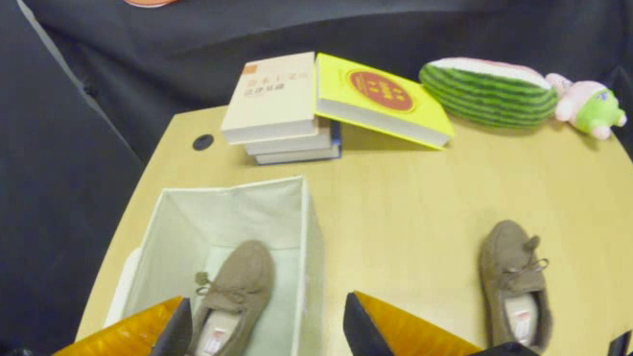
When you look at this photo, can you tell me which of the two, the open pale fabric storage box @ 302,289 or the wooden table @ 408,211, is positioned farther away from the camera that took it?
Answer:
The farther one is the wooden table.
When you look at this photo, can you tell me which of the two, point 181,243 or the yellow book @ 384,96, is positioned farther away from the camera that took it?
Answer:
The farther one is the yellow book @ 384,96.
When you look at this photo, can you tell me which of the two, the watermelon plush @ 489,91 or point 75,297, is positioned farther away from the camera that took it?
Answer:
The farther one is point 75,297.
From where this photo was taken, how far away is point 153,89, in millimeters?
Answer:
Roughly 819 millimeters.
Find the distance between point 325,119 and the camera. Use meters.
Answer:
Close to 0.556 meters.
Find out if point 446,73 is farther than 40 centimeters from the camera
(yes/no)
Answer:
Yes.
